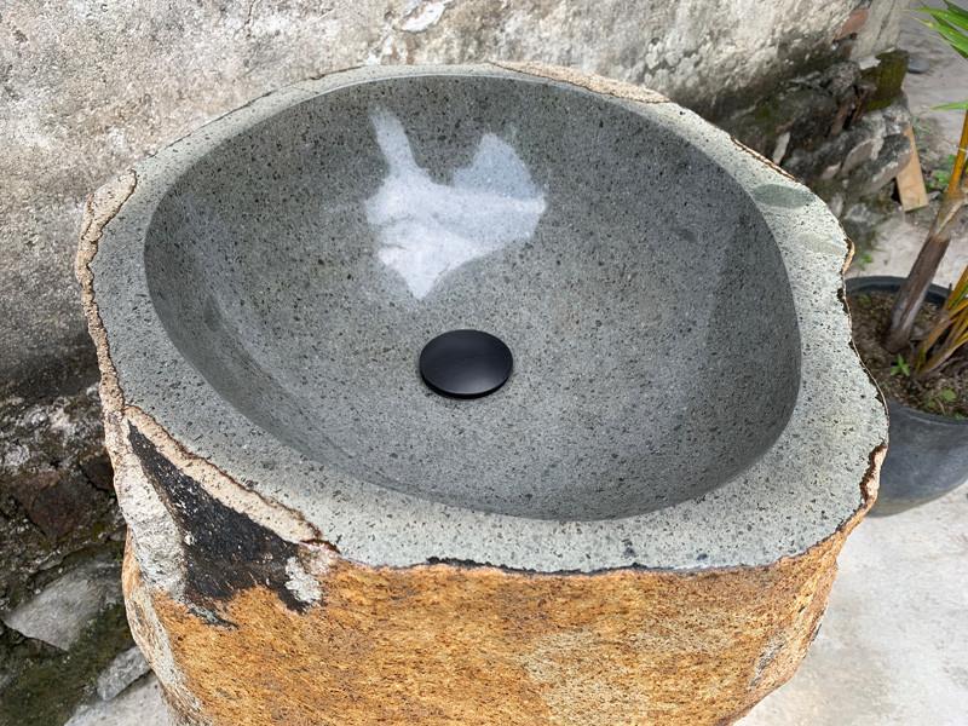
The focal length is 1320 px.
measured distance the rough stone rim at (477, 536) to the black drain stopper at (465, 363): 0.250 m
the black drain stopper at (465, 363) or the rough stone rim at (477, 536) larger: The rough stone rim
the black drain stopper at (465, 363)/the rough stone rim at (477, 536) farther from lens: The black drain stopper
